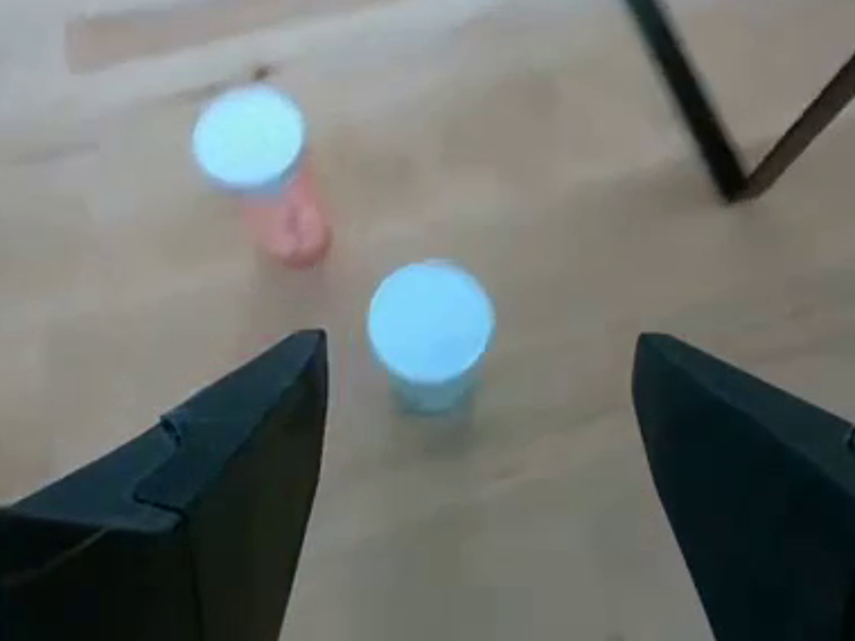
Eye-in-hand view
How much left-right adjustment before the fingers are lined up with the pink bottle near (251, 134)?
left 5.2 cm

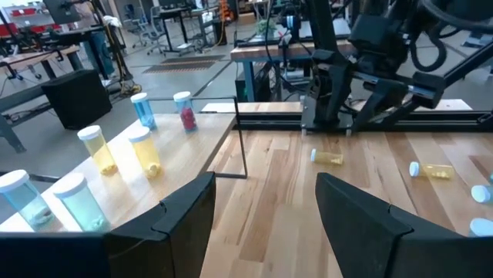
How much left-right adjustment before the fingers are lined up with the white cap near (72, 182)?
left 16.7 cm

